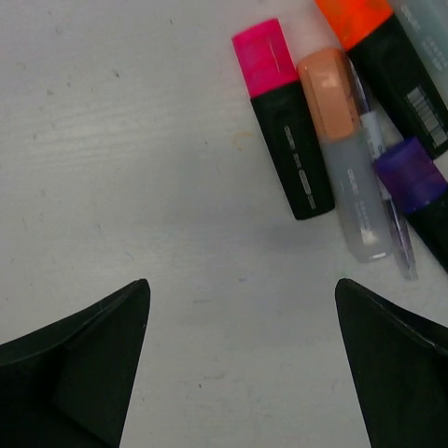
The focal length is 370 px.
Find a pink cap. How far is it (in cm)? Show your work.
Location: (268, 67)
Endpoints: (253, 27), (275, 89)
Apparent size = √((275 - 253)² + (89 - 27)²) = 66 px
Actual size ≈ 3.3 cm
Distance = focal length × actual size / apparent size = 370 × 3.3 / 66 = 18.5 cm
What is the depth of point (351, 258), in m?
0.224
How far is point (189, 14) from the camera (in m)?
0.198
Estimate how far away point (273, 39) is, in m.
0.184
